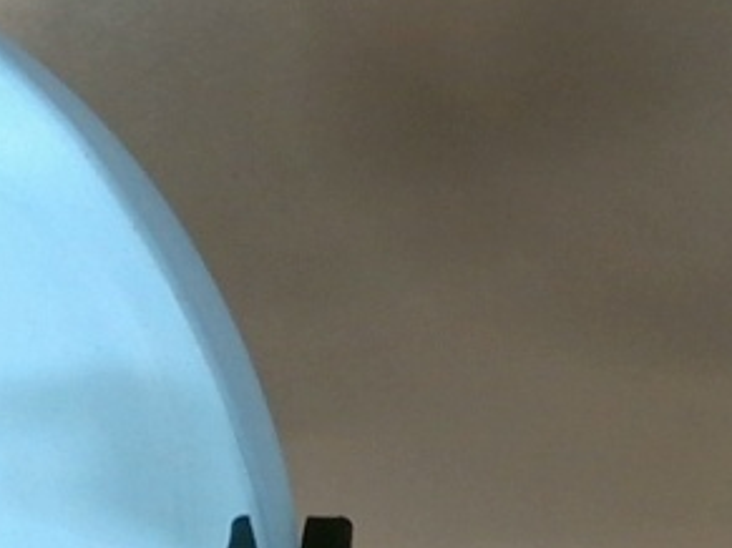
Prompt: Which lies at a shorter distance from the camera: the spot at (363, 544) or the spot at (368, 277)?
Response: spot at (368, 277)

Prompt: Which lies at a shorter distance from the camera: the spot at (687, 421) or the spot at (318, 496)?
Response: spot at (687, 421)

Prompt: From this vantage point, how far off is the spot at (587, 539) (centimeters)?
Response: 41.5

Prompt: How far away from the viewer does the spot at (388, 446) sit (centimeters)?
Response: 42.4

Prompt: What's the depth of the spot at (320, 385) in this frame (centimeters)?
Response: 42.0

